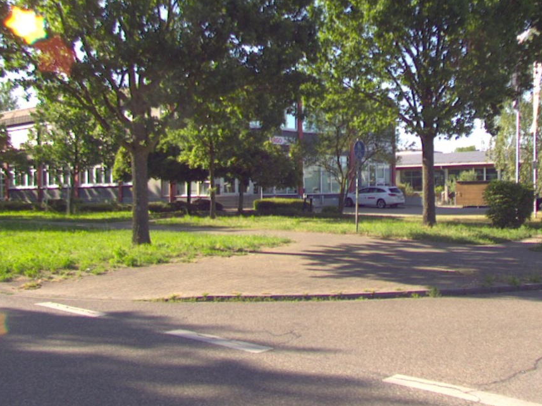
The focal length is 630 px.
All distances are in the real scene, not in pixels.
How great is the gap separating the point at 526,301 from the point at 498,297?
445 millimetres

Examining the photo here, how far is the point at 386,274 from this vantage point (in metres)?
11.6

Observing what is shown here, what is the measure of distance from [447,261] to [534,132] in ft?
75.5

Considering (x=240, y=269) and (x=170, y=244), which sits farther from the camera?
(x=170, y=244)

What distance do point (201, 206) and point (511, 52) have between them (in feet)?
76.9

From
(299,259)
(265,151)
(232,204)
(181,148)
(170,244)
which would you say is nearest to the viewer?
(299,259)

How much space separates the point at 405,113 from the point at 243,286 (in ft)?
37.0

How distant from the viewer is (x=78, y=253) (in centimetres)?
1696

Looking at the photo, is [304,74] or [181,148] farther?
[181,148]

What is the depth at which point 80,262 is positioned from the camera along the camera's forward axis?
13845 mm

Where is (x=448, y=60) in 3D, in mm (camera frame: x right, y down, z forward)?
(5089, -3975, 17734)

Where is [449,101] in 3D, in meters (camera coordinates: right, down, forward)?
(5.31, -2.91, 18.29)

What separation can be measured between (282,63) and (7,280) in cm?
691

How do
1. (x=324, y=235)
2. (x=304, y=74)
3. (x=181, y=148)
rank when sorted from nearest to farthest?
(x=304, y=74) < (x=324, y=235) < (x=181, y=148)

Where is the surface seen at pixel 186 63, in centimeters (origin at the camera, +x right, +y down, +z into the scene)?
(-194, -319, 1485)

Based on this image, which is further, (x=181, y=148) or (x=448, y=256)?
(x=181, y=148)

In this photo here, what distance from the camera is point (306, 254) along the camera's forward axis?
49.4 feet

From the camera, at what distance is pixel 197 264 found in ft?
44.9

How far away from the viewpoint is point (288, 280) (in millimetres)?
11061

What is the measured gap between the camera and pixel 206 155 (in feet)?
98.1

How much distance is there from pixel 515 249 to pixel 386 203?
25527 mm

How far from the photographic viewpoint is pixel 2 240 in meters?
21.8

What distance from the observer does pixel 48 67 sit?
578 inches
